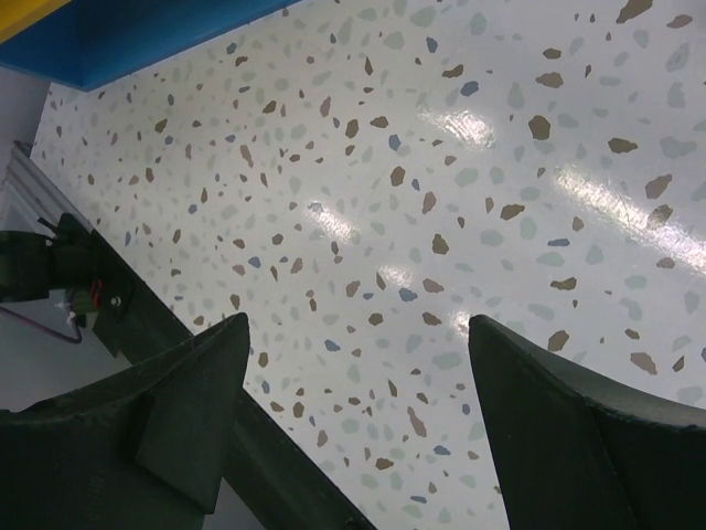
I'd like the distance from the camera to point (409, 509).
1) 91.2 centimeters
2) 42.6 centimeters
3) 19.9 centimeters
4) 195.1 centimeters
2
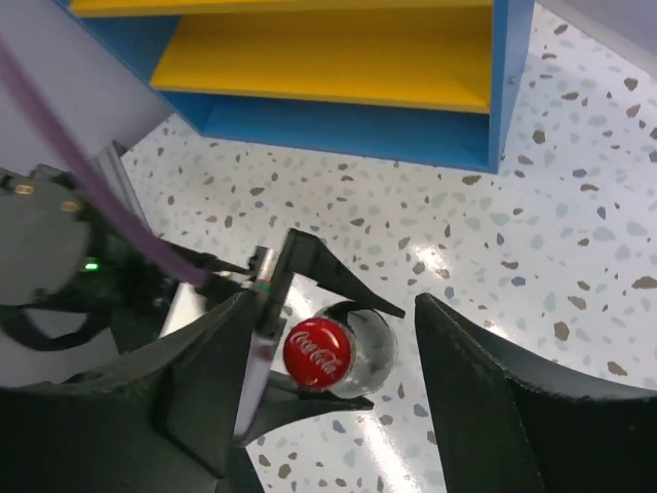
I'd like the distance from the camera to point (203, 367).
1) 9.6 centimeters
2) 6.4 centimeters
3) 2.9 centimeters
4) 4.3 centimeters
1
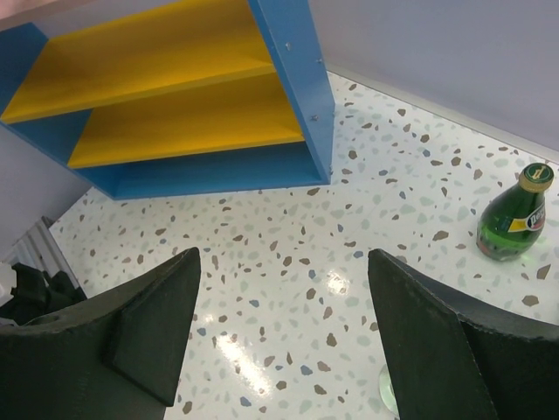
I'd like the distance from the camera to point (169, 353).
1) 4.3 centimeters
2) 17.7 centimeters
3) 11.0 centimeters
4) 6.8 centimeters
3
